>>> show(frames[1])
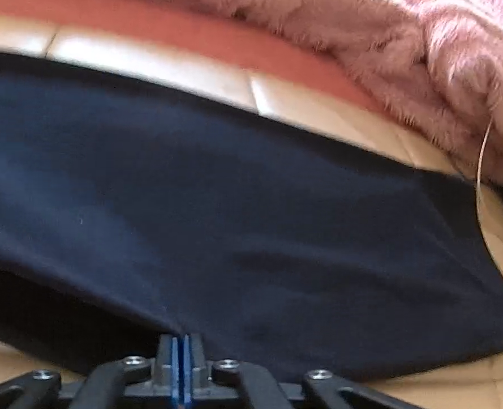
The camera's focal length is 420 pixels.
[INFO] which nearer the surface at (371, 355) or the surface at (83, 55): the surface at (371, 355)
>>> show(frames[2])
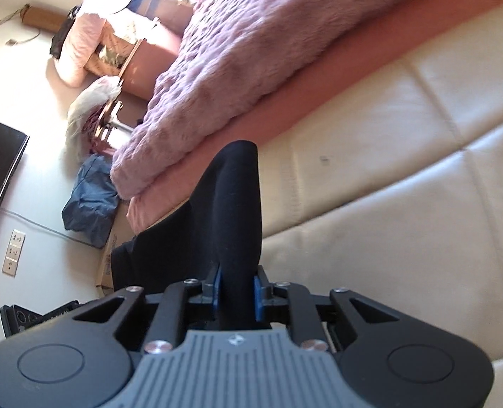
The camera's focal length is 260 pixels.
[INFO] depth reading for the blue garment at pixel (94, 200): 1297 mm
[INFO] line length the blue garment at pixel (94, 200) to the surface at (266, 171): 1268 mm
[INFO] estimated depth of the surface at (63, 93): 1555 mm
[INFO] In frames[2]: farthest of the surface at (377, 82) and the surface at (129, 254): the surface at (377, 82)
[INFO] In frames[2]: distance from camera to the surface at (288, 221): 333 mm
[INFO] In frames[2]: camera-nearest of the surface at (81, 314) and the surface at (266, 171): the surface at (81, 314)
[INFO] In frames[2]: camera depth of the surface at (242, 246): 145 mm
